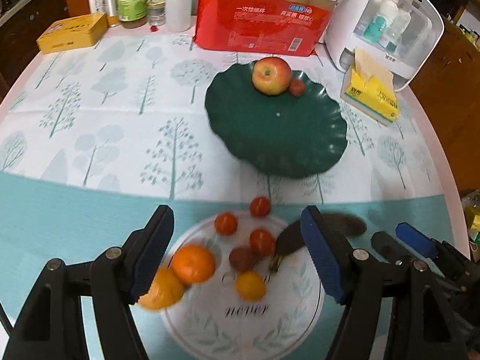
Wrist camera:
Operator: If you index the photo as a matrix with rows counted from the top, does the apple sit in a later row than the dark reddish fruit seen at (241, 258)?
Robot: no
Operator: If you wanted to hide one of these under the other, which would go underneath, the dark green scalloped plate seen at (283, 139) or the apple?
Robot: the apple
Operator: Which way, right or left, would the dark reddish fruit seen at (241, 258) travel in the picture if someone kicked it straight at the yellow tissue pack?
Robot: right
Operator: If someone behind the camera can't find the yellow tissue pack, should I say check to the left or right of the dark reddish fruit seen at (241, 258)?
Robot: right
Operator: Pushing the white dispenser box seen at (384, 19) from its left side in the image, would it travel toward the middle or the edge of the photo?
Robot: the edge
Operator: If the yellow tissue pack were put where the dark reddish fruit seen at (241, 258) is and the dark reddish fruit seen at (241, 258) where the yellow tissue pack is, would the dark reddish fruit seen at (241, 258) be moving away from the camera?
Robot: yes
